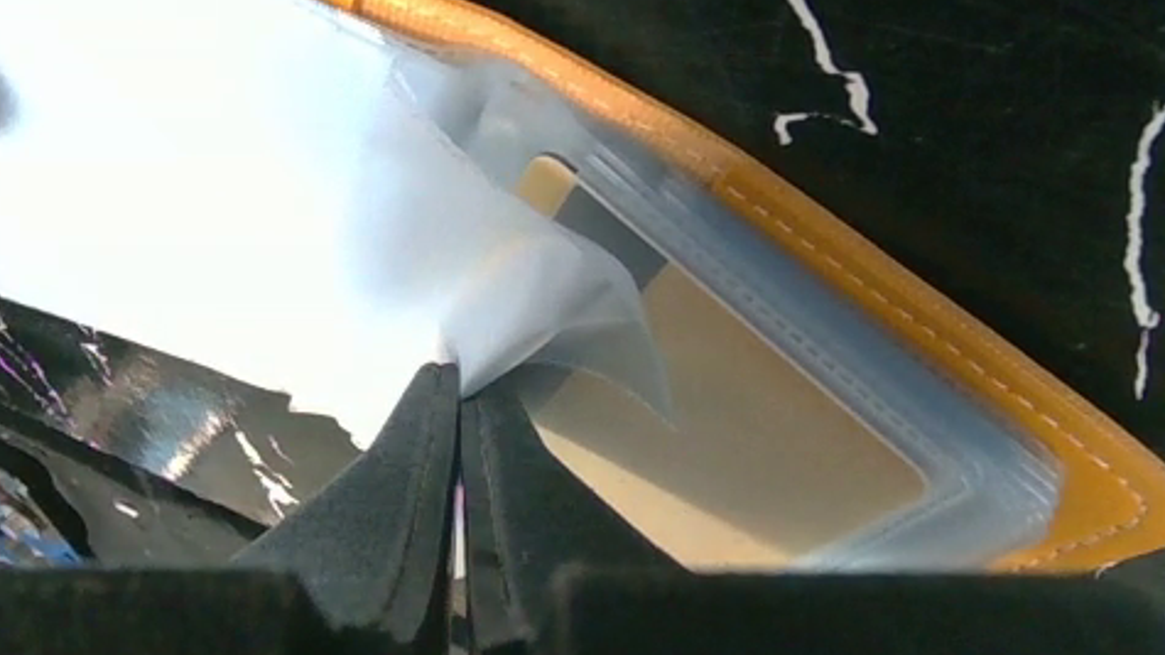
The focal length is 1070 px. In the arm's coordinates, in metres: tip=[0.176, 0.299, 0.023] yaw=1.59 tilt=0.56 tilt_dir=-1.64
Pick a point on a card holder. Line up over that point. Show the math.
Card holder: pixel (1124, 499)
Where the gripper would land: (499, 329)
Error right in the picture ~ 0.077 m
Error up in the picture ~ 0.026 m, ignoring height (the point only appears below the landing spot because of the viewpoint)
Picture right, in the arm's axes = (cos(yaw), sin(yaw)) = (cos(1.59), sin(1.59)) = (-0.019, 1.000)
Picture up, in the arm's axes = (-sin(yaw), cos(yaw)) = (-1.000, -0.019)
Move = error right * picture right + error up * picture up = 0.077 * (-0.019, 1.000) + 0.026 * (-1.000, -0.019) = (-0.027, 0.077) m
New position = tip + move = (0.176, 0.299) + (-0.027, 0.077) = (0.149, 0.376) m
Length of the move = sqrt((-0.027)**2 + 0.077**2) = 0.082 m
Lined up already (within 0.02 m)? 0.082 >= 0.02, so no
